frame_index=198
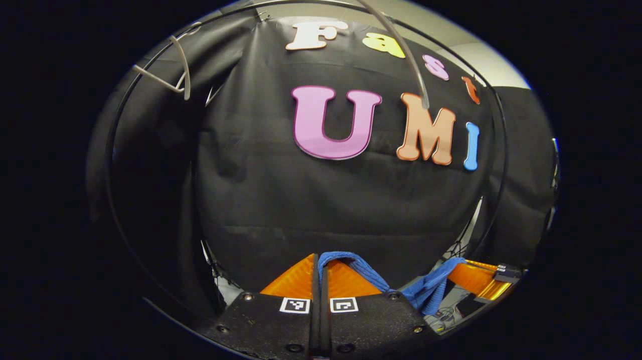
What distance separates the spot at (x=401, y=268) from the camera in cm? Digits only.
58
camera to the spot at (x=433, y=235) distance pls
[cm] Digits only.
55
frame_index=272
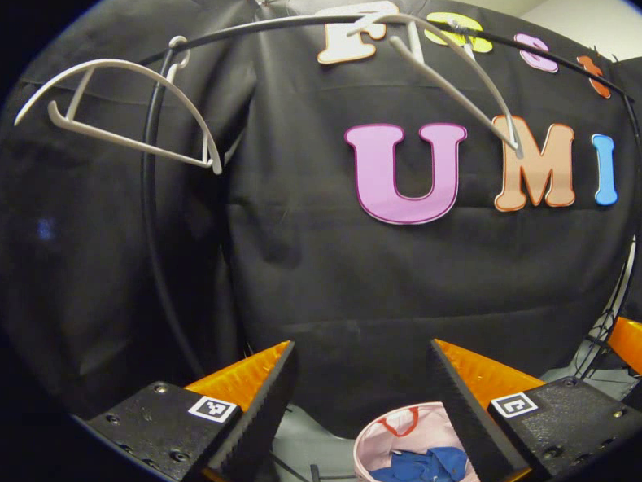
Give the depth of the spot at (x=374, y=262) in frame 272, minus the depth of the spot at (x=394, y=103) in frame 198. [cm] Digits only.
15
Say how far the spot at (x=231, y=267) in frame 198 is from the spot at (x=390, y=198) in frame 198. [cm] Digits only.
71
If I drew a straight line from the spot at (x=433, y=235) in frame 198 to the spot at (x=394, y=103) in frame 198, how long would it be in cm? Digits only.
65
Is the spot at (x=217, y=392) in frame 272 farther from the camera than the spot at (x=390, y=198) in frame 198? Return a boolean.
False
